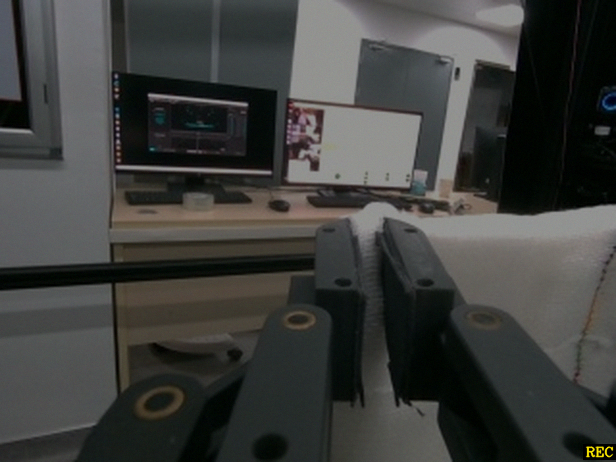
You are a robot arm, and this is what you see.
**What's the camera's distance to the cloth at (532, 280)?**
approx. 0.12 m

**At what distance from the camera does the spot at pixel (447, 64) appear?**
approx. 5.13 m

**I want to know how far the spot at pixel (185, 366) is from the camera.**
approx. 1.79 m

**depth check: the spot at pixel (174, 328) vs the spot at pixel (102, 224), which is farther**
the spot at pixel (174, 328)

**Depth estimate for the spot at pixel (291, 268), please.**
approx. 1.09 m

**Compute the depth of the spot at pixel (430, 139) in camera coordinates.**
approx. 5.33 m

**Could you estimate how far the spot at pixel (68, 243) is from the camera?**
approx. 1.16 m

